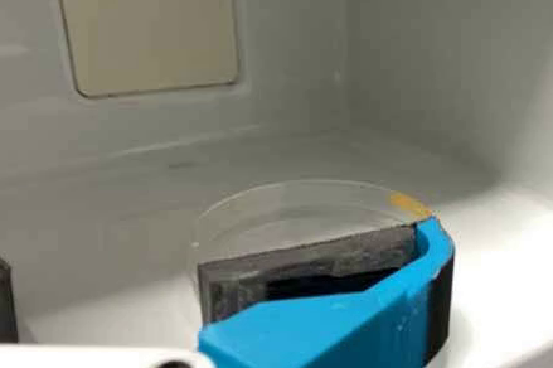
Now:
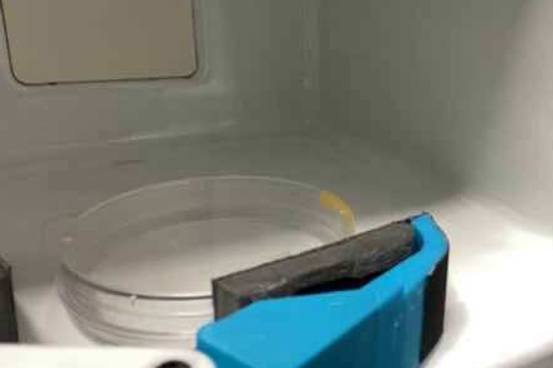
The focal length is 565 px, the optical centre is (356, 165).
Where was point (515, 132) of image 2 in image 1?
[551, 130]
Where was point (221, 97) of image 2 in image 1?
[259, 100]
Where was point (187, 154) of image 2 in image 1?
[237, 155]
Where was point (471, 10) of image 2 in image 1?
[507, 21]
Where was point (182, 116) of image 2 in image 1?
[225, 119]
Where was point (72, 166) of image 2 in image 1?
[136, 170]
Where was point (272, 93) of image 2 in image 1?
[305, 94]
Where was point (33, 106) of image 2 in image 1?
[93, 115]
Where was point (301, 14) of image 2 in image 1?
[331, 19]
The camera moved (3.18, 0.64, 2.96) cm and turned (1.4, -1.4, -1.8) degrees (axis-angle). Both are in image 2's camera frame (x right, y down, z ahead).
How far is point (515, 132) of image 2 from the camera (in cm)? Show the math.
Match in image 1: (551, 130)
Lens distortion: small
Without the rotation = (551, 130) rotated by (-1.4, 1.4, 1.8) degrees = (567, 150)
Disparity in x = 567 - 515 = 52 px
Pixels from centre = 567 - 356 = 211 px
Depth = (focal length × move right - pixels from centre × move ahead) / disparity = (565 × 3.18 - 211 × 2.96) / 52 = (1796.7 - 624.56) / 52 = 1172.14 / 52 = 22.5 cm
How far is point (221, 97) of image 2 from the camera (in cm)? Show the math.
Match in image 1: (259, 100)
Lens distortion: small
Without the rotation = (259, 100) rotated by (-1.4, 1.4, 1.8) degrees = (275, 111)
Disparity in x = 275 - 221 = 54 px
Pixels from centre = 275 - 356 = -81 px
Depth = (focal length × move right - pixels from centre × move ahead) / disparity = (565 × 3.18 - (-81) × 2.96) / 54 = (1796.7 - (-239.76)) / 54 = 2036.46 / 54 = 37.7 cm
